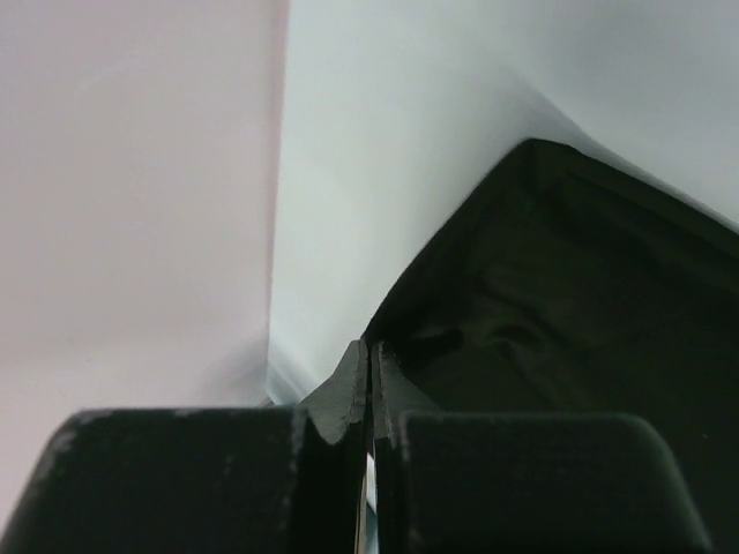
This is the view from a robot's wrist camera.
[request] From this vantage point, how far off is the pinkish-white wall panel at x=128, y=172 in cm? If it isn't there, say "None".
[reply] 36.1 centimeters
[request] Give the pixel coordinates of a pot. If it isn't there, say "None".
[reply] None
